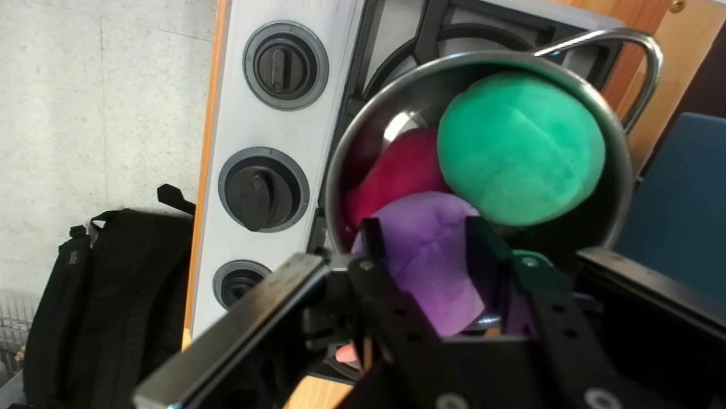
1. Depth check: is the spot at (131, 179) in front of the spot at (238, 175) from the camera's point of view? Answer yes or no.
No.
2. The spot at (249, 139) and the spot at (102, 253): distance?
Somewhere around 781 millimeters.
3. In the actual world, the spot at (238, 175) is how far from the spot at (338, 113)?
About 68 millimeters apart.
